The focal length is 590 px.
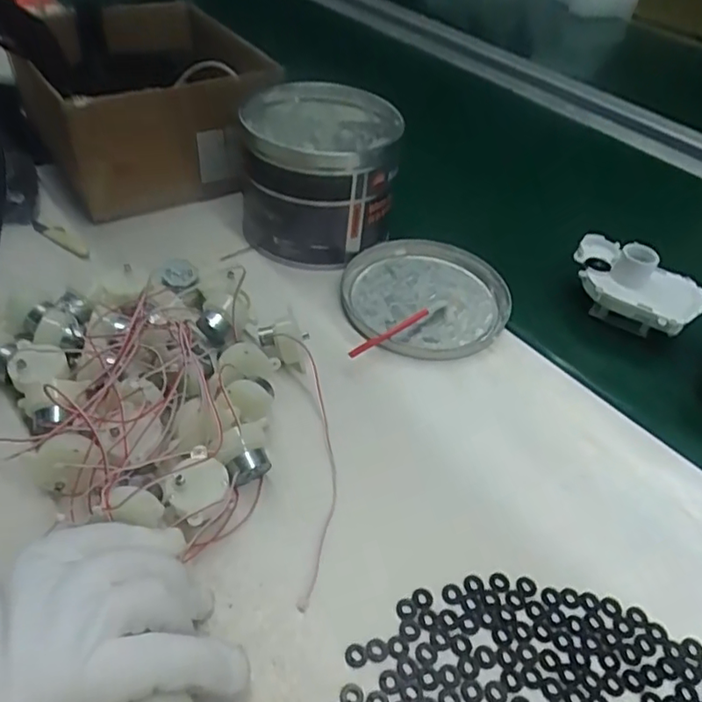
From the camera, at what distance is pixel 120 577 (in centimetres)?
25.6

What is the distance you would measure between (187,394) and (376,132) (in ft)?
0.984

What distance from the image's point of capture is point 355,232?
48.1 centimetres

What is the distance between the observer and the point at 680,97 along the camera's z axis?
3.632ft

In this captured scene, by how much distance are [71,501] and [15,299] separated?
0.158 metres

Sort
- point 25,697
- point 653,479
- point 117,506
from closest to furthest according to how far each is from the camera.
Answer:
point 25,697, point 117,506, point 653,479

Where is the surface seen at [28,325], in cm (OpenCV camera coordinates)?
(-21.1, -1.7, 38.9)

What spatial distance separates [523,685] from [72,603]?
205 millimetres

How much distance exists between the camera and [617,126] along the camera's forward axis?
0.747 meters

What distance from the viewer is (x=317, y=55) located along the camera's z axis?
53.8 centimetres

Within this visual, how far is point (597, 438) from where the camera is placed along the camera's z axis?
38.7 cm

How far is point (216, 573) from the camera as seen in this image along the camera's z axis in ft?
0.999

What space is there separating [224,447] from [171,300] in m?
0.123

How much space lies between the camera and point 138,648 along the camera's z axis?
0.774ft

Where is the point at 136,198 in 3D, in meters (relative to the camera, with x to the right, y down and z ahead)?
(-0.204, -0.145, 0.566)

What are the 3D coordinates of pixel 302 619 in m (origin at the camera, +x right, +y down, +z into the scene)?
(-0.024, 0.131, 0.291)

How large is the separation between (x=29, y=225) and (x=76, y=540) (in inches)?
12.41

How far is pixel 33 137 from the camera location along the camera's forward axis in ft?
1.752

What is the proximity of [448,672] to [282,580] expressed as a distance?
0.298 feet

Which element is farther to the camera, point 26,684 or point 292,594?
point 292,594

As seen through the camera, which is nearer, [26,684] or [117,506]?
[26,684]

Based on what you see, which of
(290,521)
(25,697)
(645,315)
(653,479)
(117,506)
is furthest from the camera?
(645,315)

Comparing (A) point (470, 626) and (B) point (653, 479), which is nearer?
(A) point (470, 626)
